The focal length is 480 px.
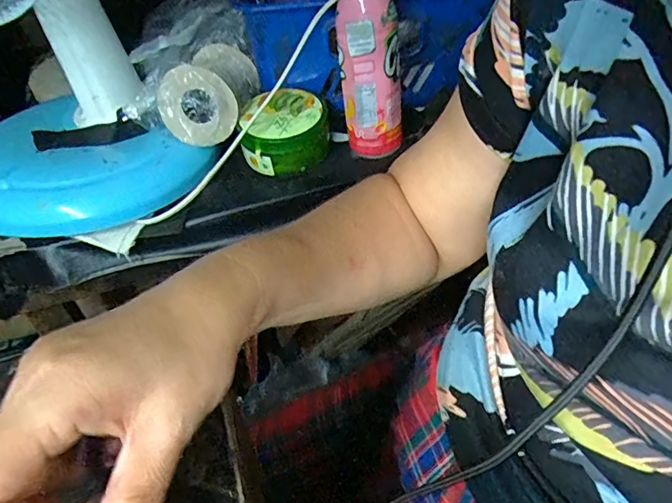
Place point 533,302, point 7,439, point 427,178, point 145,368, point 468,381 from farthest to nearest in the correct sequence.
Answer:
point 427,178 > point 468,381 > point 533,302 > point 145,368 > point 7,439

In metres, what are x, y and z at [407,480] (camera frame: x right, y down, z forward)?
(0.047, 0.150, 0.316)

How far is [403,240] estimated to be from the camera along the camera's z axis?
0.324m

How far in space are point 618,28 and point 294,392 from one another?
37.1 centimetres

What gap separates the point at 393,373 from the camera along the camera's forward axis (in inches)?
17.57

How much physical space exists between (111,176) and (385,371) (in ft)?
1.130

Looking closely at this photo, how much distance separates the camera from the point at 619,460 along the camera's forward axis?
7.91 inches

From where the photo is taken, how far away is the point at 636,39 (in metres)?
0.179

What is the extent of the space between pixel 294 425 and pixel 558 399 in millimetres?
291

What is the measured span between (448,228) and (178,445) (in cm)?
21.4

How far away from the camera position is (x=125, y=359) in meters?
0.169

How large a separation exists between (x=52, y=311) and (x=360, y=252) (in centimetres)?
44.2

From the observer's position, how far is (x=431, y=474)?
0.297 metres

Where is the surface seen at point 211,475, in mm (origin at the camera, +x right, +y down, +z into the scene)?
(-56, 101, 216)

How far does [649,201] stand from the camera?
18.9 cm

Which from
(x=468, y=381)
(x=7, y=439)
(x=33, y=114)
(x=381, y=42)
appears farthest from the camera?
(x=33, y=114)

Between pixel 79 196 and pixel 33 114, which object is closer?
pixel 79 196

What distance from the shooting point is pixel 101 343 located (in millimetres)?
170

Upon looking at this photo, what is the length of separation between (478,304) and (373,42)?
0.285m

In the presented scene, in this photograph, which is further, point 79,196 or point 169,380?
point 79,196

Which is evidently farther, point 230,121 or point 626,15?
point 230,121

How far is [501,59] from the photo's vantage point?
24.2 centimetres

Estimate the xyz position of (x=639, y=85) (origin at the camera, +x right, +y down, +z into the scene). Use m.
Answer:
(0.115, -0.063, 0.182)
